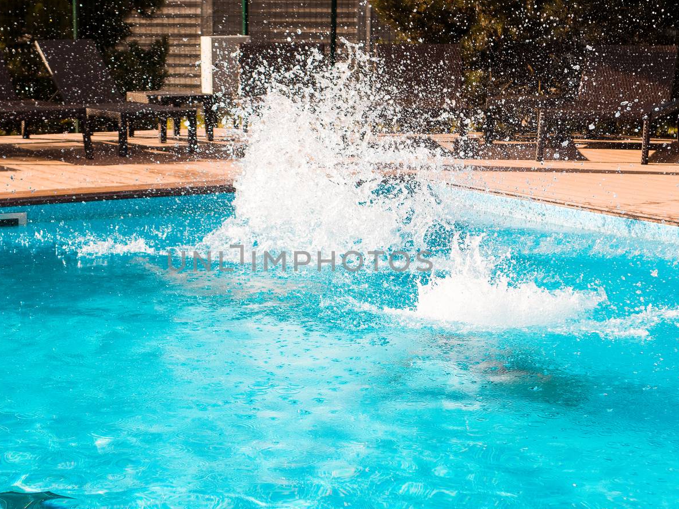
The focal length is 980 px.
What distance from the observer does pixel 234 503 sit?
3085mm

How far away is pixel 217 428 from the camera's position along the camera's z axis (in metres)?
3.66

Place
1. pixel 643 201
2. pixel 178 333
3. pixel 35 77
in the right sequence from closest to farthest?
1. pixel 178 333
2. pixel 643 201
3. pixel 35 77

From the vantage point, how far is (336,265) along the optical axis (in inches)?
245

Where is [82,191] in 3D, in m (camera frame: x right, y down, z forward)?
(-1.87, -0.46, 7.09)

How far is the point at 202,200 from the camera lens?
7.62 metres

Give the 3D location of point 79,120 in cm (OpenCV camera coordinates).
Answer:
(-255, -132, 955)

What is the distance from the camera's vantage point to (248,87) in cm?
1101

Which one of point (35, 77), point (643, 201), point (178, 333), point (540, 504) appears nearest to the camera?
point (540, 504)

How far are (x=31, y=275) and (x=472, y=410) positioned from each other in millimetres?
3165

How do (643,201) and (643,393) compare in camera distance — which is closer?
(643,393)

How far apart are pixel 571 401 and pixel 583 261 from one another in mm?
2401

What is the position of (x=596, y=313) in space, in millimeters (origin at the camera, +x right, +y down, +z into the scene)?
(1355, 310, 5252)

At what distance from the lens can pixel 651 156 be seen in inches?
405

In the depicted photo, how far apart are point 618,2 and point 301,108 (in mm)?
3893

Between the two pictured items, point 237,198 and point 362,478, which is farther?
point 237,198

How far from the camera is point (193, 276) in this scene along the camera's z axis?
592 centimetres

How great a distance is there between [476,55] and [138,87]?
17.4 feet

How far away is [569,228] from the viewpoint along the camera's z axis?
7013 mm

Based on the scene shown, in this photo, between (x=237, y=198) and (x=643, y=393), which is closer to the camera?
(x=643, y=393)

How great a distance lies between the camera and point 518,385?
4174mm

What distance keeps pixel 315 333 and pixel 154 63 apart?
10.6 meters

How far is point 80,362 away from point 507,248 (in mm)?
3283
